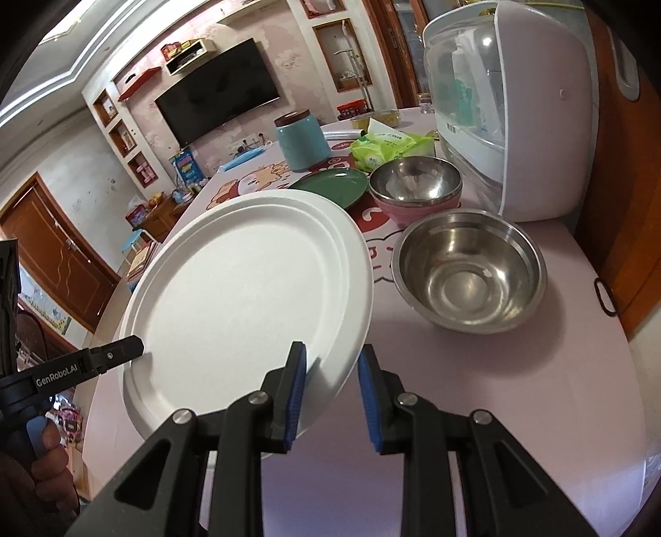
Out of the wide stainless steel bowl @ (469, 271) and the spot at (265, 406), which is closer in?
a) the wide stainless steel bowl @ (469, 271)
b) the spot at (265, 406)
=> b) the spot at (265, 406)
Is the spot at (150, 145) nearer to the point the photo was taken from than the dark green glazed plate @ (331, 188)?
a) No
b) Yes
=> a) No
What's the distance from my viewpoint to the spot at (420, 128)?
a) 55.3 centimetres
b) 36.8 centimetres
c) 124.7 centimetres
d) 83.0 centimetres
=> a) 55.3 centimetres
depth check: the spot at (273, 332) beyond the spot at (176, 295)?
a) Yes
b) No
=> b) No
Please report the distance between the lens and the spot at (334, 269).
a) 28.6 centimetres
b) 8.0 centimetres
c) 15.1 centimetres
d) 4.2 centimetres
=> c) 15.1 centimetres
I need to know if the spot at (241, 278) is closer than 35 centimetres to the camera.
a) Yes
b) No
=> a) Yes
